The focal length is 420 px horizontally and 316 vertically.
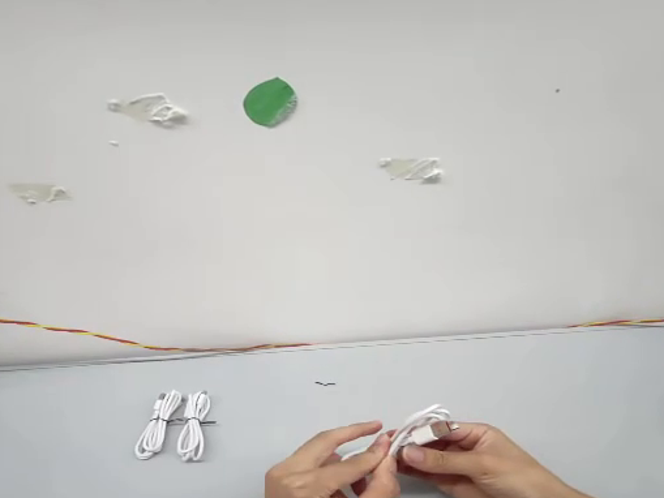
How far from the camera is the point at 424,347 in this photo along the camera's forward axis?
48.8 centimetres

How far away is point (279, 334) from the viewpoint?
0.542m

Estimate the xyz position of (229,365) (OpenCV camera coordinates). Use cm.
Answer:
(-12.5, 18.8, 47.4)

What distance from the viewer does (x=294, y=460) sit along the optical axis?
0.250 meters

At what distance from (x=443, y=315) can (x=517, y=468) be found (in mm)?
326

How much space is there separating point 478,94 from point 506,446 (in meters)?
0.626

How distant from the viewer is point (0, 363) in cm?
47.5

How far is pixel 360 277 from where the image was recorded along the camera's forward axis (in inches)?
23.56

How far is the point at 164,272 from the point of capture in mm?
549

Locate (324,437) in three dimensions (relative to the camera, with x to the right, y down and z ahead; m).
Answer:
(-0.004, 0.180, 0.270)

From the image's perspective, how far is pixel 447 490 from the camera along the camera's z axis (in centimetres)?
29.0

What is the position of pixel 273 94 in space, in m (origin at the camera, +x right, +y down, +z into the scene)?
(-0.045, -0.141, 0.344)

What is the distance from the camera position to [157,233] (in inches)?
22.97

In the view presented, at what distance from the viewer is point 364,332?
1.825 feet

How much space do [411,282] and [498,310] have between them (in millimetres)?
127
